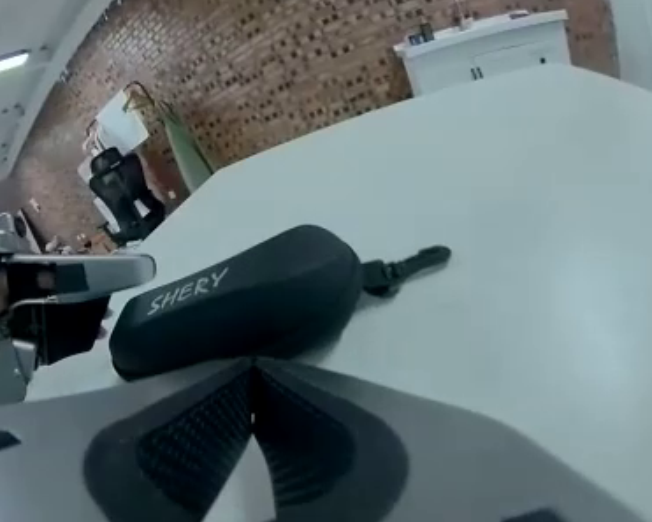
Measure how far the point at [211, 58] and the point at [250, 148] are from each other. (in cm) It's about 82.6 cm.
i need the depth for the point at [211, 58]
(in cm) Depth: 159.8 cm.
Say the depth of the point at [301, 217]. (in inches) I'd say 11.1 in.
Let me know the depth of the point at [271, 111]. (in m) Maybe 1.885 m.
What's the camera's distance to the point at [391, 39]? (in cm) 146.6 cm.
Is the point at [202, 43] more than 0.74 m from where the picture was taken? yes
